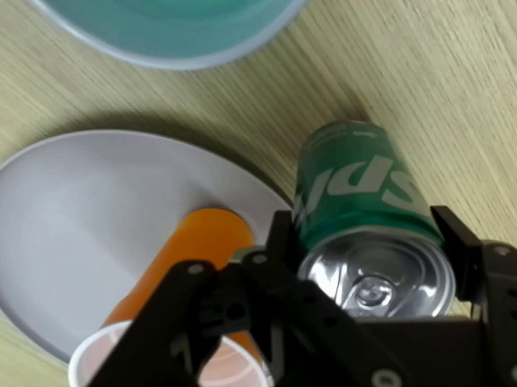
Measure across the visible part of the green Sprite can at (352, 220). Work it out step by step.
Real span ≈ 4.8 cm
Edges: (294, 225), (430, 215)
Apparent span = √((430 − 294)² + (225 − 215)²) = 136 px
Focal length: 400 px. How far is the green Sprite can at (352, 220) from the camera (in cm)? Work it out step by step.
Depth = focal length × real span ÷ apparent span = 400 × 4.8 ÷ 136 = 14.1 cm
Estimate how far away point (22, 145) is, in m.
0.263
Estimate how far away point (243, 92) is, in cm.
23.7
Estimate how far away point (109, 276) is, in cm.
31.4
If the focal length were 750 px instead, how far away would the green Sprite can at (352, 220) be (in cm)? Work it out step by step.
Depth = focal length × real span ÷ apparent span = 750 × 4.8 ÷ 136 = 26.5 cm
